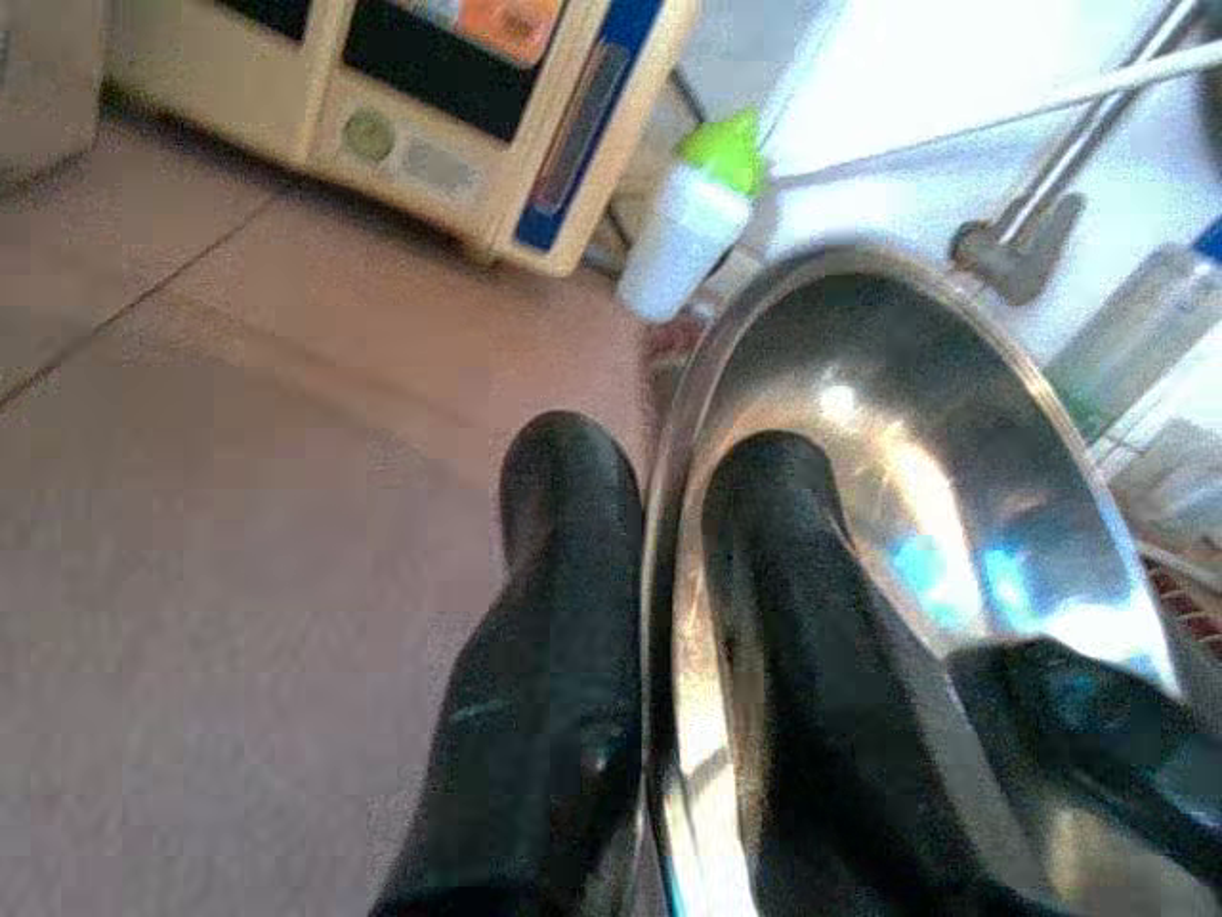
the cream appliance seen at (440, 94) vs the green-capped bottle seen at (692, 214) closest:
cream appliance
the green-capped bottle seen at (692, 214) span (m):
0.117
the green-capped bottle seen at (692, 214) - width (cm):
5.0
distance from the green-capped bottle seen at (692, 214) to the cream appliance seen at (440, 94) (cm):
14.1
